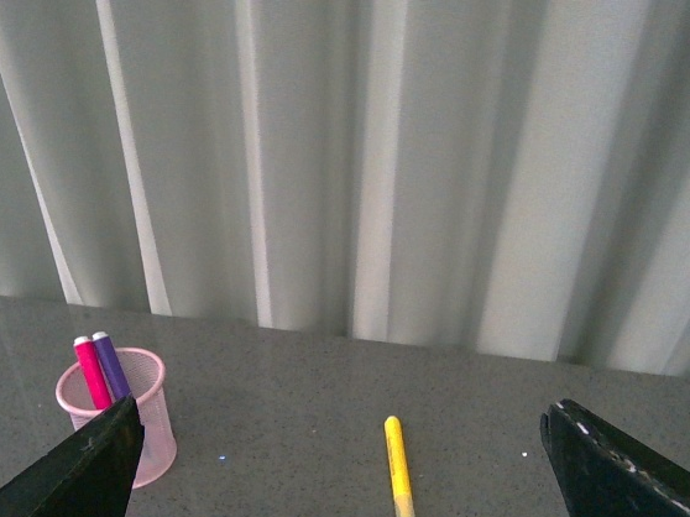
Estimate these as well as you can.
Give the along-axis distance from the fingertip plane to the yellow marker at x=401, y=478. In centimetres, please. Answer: about 22.0 centimetres
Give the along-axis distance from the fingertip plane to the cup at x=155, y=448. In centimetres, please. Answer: about 23.5 centimetres
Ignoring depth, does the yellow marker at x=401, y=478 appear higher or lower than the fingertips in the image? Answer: lower
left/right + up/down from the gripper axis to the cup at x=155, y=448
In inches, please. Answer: left 5.2 inches / down 10.2 inches
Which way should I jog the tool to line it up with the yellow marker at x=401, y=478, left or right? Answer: right
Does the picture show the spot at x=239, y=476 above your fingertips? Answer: no
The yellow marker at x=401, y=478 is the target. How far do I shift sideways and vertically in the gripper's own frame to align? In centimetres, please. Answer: right 8.5 centimetres / down 27.9 centimetres
